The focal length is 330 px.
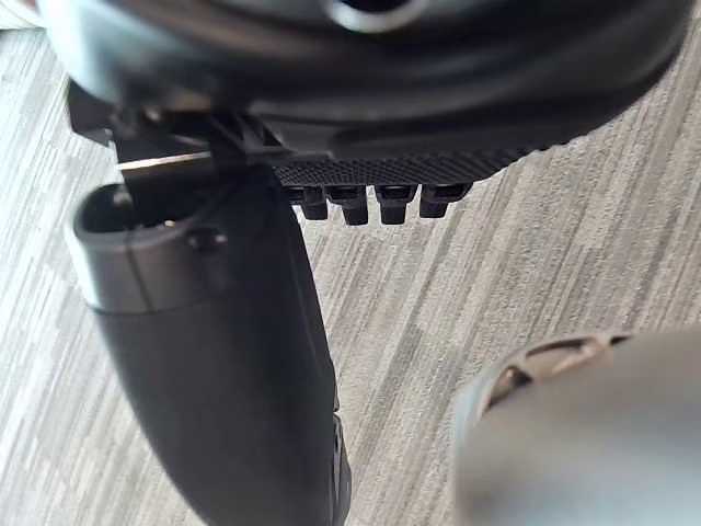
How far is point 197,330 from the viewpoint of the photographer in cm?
4.5

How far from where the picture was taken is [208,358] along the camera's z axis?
4.7 centimetres

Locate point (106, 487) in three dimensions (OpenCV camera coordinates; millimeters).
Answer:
(-697, 607, 903)

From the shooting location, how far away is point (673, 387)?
0.561ft

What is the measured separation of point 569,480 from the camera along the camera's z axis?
123 millimetres

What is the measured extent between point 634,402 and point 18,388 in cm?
170.2

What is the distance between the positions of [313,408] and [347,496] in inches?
2.11

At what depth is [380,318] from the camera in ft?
2.289

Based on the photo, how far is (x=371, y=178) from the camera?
72 millimetres

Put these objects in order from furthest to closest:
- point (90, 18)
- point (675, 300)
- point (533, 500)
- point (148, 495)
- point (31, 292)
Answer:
point (31, 292), point (148, 495), point (675, 300), point (533, 500), point (90, 18)

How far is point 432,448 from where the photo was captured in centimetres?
62.1

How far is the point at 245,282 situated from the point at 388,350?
659 millimetres

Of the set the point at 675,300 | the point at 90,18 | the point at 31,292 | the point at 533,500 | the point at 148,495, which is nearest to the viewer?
the point at 90,18

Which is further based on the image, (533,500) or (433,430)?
(433,430)

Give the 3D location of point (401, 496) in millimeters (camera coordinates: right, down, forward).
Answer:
(82, 434, 628)

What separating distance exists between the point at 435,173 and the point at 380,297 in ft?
2.091

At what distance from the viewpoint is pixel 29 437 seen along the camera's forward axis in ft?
3.522

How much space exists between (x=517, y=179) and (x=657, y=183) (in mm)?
216

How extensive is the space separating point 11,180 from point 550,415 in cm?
209.3

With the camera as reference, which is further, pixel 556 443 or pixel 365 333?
pixel 365 333

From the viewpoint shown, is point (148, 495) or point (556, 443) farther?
point (148, 495)

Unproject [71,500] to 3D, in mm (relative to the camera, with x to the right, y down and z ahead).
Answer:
(-846, 686, 949)

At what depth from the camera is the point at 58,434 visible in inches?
39.95
